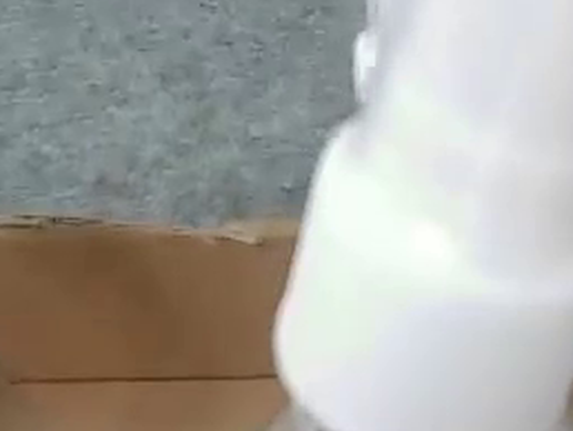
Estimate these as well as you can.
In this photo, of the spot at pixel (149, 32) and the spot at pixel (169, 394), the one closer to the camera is the spot at pixel (169, 394).
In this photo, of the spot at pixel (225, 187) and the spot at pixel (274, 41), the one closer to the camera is the spot at pixel (225, 187).
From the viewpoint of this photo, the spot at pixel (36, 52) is fourteen inches away.
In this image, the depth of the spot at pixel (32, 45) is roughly fourteen inches.
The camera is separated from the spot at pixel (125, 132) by thirteen inches.
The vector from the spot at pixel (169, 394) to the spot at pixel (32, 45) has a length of six inches.
